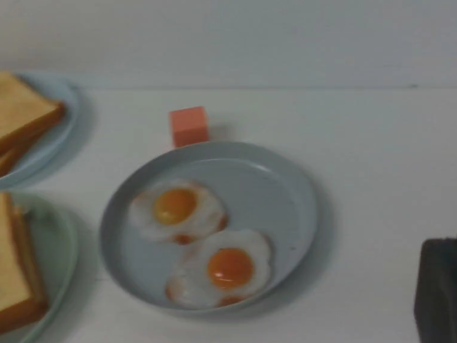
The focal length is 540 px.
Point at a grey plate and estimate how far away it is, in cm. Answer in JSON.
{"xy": [260, 185], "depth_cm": 51.6}
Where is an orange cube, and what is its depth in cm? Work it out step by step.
Position in the image: (188, 119)
Edge pixels: (171, 130), (206, 123)
Size in the image = sqrt((206 - 171)^2 + (130 - 123)^2) = 36 px
Physical size ≈ 3.6 cm
Distance from the camera = focal length * physical size / size in the image = 540 * 3.6 / 36 = 54.0 cm
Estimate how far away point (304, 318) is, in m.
0.409
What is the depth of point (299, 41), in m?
0.593
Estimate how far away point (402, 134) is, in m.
0.561
